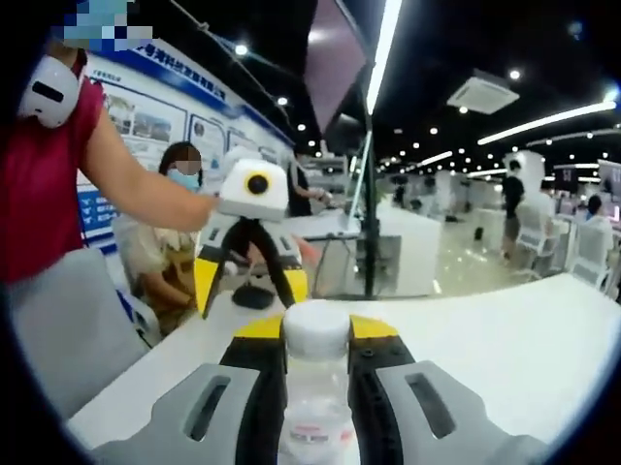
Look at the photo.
the spot at pixel x=456, y=208-the bottle at x=315, y=387 closer to camera:
The bottle at x=315, y=387
the spot at pixel x=371, y=145-the spot at pixel x=430, y=201 closer to camera:
The spot at pixel x=371, y=145
the spot at pixel x=401, y=78-the spot at pixel x=176, y=108 closer to camera:
The spot at pixel x=176, y=108
estimated 3D distance, the bottle at x=315, y=387 to the spot at pixel x=395, y=247:
1.71m
